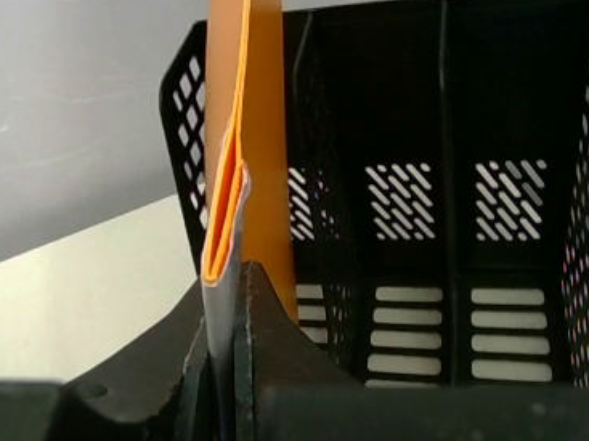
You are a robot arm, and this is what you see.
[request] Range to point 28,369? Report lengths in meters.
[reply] 0.590 m.
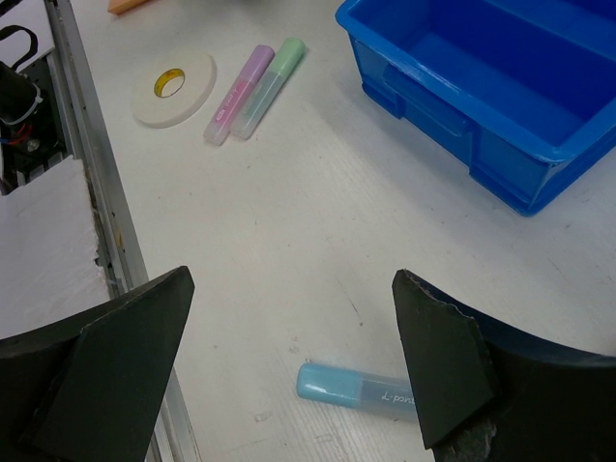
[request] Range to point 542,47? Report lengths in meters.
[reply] 0.266 m.
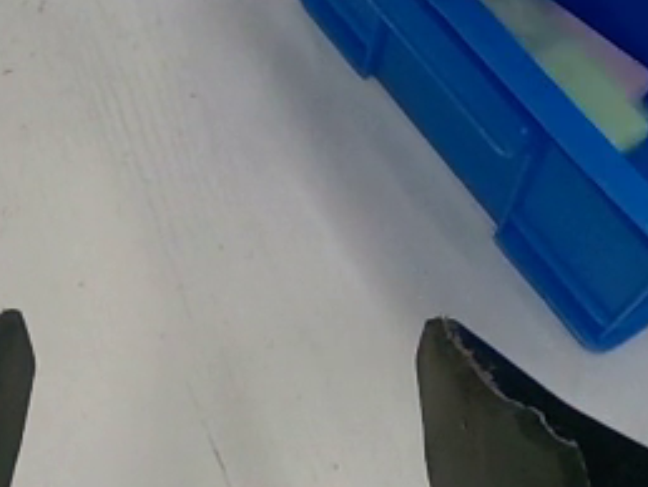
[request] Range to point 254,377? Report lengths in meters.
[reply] 0.324 m.
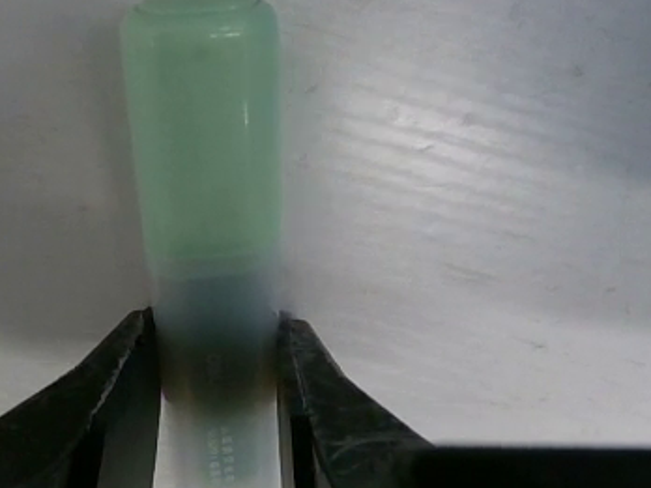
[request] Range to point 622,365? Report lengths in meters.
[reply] 0.168 m.
